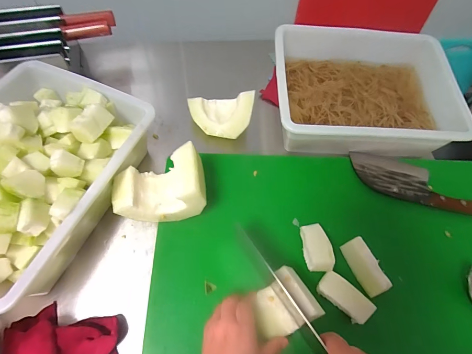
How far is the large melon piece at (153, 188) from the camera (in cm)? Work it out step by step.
Opposite edges: (112, 183), (205, 182)
Actual size ≈ 14.8 cm
Size in pixels = √((205 - 112)² + (183 - 182)²) = 93 px
Focal length ≈ 290 px
Depth = focal length × actual size / size in pixels = 290 × 14.8 / 93 = 46.2 cm
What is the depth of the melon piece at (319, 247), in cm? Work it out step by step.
Opposite edges: (312, 224), (322, 271)
Actual size ≈ 7.8 cm
Size in pixels = √((322 - 312)² + (271 - 224)²) = 48 px
Depth = focal length × actual size / size in pixels = 290 × 7.8 / 48 = 47.1 cm
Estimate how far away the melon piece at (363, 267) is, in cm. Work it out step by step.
Opposite edges: (349, 240), (382, 293)
Actual size ≈ 10.0 cm
Size in pixels = √((382 - 349)² + (293 - 240)²) = 62 px
Depth = focal length × actual size / size in pixels = 290 × 10.0 / 62 = 46.8 cm
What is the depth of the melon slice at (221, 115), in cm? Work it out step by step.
Opposite edges: (187, 103), (254, 103)
Actual size ≈ 14.0 cm
Size in pixels = 254 - 187 = 67 px
Depth = focal length × actual size / size in pixels = 290 × 14.0 / 67 = 60.6 cm
